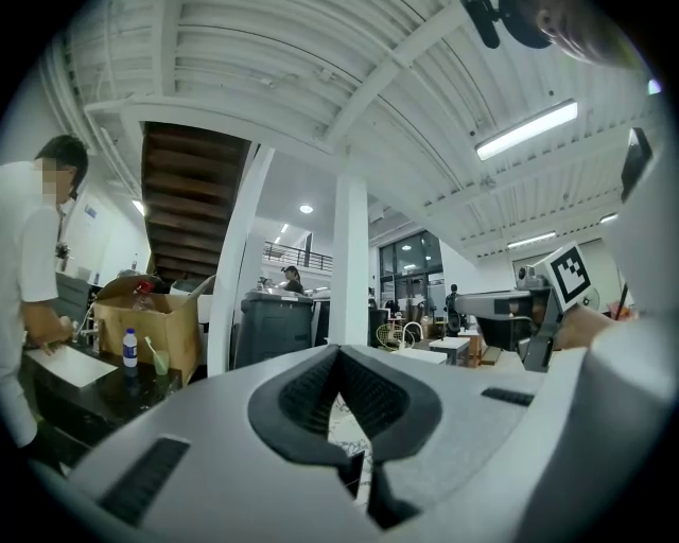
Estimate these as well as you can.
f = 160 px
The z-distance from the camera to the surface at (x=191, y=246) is 1.90 metres.
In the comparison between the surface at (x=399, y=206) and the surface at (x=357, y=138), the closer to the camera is the surface at (x=357, y=138).
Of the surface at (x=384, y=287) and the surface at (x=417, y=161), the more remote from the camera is the surface at (x=384, y=287).
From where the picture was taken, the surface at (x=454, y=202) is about 2.06 metres away.
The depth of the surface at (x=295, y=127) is 1.21 metres.
